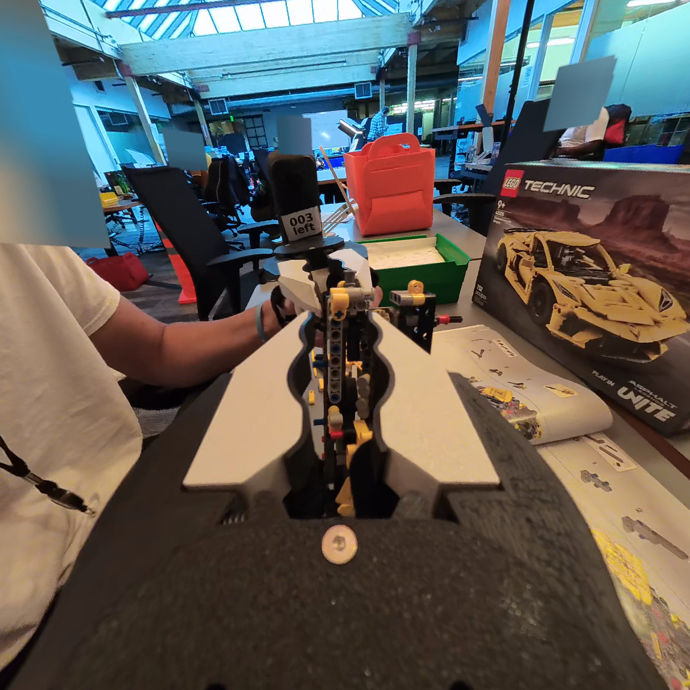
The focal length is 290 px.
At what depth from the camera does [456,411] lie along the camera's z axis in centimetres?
8.0

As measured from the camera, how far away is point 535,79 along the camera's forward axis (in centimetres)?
490.5

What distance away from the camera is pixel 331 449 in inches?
6.13

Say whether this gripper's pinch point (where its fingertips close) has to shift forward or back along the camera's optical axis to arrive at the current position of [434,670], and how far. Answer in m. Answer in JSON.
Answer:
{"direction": "back", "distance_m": 0.115}

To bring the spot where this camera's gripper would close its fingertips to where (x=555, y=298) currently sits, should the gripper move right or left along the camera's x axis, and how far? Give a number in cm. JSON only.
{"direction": "right", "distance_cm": 32.3}

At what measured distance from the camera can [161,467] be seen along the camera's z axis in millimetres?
66

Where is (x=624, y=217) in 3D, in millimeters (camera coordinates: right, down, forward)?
(330, -151, 342)

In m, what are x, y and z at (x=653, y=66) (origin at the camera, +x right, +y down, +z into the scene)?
(3.568, -3.223, 3.348)

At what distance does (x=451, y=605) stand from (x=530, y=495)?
0.03 meters

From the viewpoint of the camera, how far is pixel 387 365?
98mm

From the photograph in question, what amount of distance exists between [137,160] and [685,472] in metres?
6.13

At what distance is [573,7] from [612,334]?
7.14 meters

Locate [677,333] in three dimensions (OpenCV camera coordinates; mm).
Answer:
(358, -13, 312)

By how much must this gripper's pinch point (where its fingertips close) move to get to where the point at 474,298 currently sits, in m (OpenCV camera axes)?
(0.282, -0.087, 0.476)

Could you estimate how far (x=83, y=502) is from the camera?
317 millimetres

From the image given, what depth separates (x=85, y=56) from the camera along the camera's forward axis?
16.080ft

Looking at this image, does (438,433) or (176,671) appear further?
(438,433)

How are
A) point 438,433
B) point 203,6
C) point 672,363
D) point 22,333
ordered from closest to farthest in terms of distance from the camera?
1. point 438,433
2. point 22,333
3. point 672,363
4. point 203,6

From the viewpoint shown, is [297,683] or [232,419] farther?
[232,419]

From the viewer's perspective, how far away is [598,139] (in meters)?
2.75

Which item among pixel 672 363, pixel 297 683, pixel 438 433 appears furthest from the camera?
pixel 672 363

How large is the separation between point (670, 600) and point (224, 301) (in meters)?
1.43

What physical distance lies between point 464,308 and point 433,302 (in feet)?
1.60

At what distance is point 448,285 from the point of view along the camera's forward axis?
0.62 metres

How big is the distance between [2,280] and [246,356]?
0.804 feet

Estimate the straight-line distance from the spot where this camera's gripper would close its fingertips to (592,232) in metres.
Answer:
0.42

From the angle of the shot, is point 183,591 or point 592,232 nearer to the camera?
point 183,591
